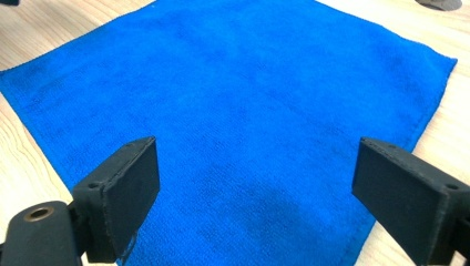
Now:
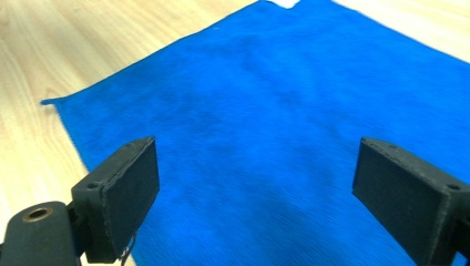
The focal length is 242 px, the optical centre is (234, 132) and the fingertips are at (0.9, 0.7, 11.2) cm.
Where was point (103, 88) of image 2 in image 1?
[43, 61]
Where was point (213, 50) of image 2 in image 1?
[148, 24]
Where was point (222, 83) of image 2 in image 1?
[155, 51]
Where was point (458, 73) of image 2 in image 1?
[370, 34]
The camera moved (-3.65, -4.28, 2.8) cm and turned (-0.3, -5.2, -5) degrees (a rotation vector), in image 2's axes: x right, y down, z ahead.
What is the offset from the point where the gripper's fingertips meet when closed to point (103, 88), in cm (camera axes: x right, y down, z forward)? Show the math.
Match in image 1: (43, 61)
Lens distortion: small
Without the rotation = (43, 61) rotated by (0.3, 5.2, 5) degrees = (82, 50)
Shift in y = 50 − 88 = -38 px
Pixels from centre = 50 − 132 = -82 px
Depth = (focal length × move down − pixels from centre × move ahead) ÷ shift = (242 × (-4.28) − (-82) × 2.8) ÷ (-38) = (-1035.76 − (-229.6)) ÷ (-38) = -806.16 ÷ (-38) = 21.2 cm
Right of the camera = (x − centre x) × depth ÷ focal length = (103 − 234) × 21.2 ÷ 242 = -11.5 cm
Down from the camera = (y − centre y) × depth ÷ focal length = (88 − 132) × 21.2 ÷ 242 = -3.9 cm
From the fingertips = (right, down, depth) − fingertips = (-11.5, -3.9, 21.2) − (0.9, 0.7, 11.2) = (-12.4, -4.6, 10.0) cm
Would closing now pinch that exact spot? no
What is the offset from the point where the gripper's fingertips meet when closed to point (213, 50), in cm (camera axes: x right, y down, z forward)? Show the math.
Match in image 1: (148, 24)
Lens distortion: small
Without the rotation = (148, 24) rotated by (0.3, 5.2, 5) degrees = (181, 19)
Shift in x = 181 − 213 = -32 px
Pixels from centre = 181 − 234 = -53 px
Depth = (focal length × move right − pixels from centre × move ahead) ÷ shift = (242 × (-3.65) − (-53) × 2.8) ÷ (-32) = (-883.3 − (-148.4)) ÷ (-32) = -734.9 ÷ (-32) = 23.0 cm
Right of the camera = (x − centre x) × depth ÷ focal length = (213 − 234) × 23.0 ÷ 242 = -2.0 cm
Down from the camera = (y − centre y) × depth ÷ focal length = (50 − 132) × 23.0 ÷ 242 = -7.8 cm
From the fingertips = (right, down, depth) − fingertips = (-2.0, -7.8, 23.0) − (0.9, 0.7, 11.2) = (-2.9, -8.5, 11.8) cm
Would closing now pinch that exact spot? no
